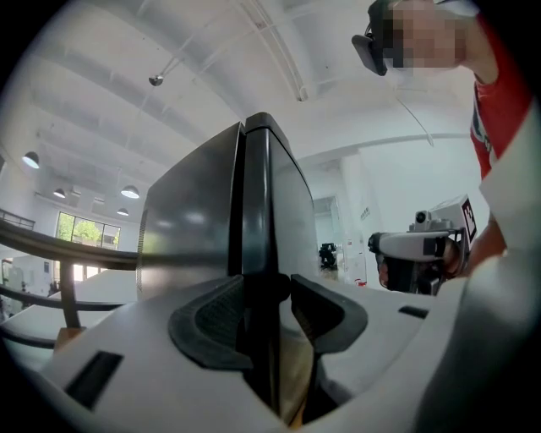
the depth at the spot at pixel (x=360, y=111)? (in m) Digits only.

1.28

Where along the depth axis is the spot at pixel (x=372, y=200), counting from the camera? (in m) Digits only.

1.25

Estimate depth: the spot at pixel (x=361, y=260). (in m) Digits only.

1.86

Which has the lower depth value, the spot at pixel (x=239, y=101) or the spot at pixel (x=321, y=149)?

spot at pixel (x=321, y=149)

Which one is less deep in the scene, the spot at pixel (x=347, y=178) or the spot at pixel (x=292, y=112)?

spot at pixel (x=292, y=112)

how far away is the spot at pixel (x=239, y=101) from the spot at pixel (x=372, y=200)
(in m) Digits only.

2.84

